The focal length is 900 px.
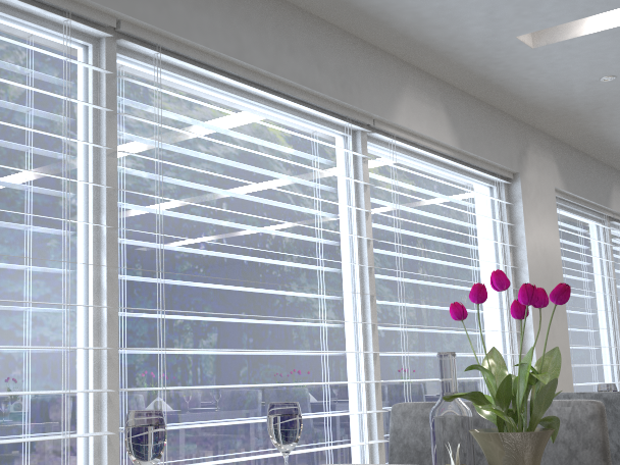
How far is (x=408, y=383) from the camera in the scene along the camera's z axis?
4848 mm

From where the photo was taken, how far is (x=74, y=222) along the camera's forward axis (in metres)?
3.09

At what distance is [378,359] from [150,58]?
191cm

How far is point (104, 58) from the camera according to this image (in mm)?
3207

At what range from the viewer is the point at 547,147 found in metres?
6.57

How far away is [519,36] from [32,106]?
2.73 meters

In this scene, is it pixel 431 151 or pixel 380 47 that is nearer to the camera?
pixel 380 47

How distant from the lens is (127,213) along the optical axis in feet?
10.8

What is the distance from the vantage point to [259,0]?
3.89 metres

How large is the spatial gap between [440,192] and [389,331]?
3.60 ft

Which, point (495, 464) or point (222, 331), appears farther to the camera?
point (222, 331)

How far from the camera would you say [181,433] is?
3.39 metres

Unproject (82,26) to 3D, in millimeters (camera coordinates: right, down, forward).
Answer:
(-796, -723, 3093)

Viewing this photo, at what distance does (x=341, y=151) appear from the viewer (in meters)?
4.60

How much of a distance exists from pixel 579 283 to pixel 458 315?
6.51 m

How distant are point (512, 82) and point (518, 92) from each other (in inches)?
8.6

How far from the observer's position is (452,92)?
17.7ft

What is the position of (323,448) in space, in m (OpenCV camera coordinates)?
(0.06, 0.94, 3.97)

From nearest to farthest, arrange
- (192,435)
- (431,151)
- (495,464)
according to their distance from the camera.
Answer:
(495,464) < (192,435) < (431,151)

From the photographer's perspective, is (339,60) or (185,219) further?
(339,60)

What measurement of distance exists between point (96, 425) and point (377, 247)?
215 cm

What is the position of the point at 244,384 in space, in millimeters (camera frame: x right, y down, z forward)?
(-264, 609, 3601)

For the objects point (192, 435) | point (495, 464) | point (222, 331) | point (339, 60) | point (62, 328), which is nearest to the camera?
point (495, 464)
